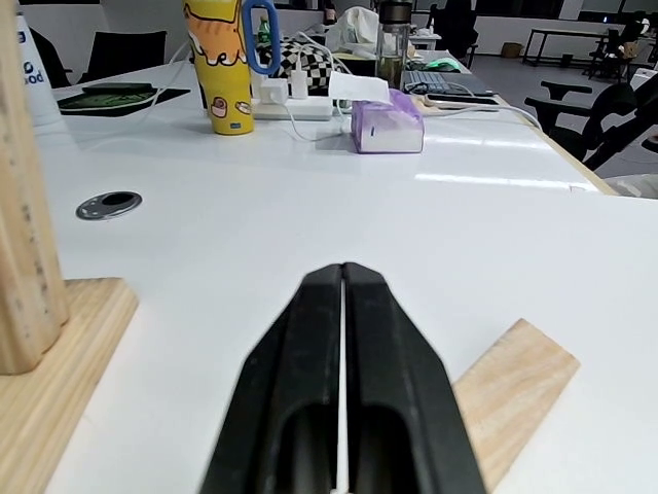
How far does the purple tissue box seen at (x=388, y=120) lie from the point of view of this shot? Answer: That's 0.442 meters.
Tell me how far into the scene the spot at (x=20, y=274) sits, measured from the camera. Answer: I'd say 0.132 meters.
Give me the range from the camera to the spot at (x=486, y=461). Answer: Around 0.123 meters.
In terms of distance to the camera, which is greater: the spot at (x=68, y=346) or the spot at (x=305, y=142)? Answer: Probably the spot at (x=305, y=142).
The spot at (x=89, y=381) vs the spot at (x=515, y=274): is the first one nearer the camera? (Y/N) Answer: Y.
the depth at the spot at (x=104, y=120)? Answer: Maybe 0.585 meters.
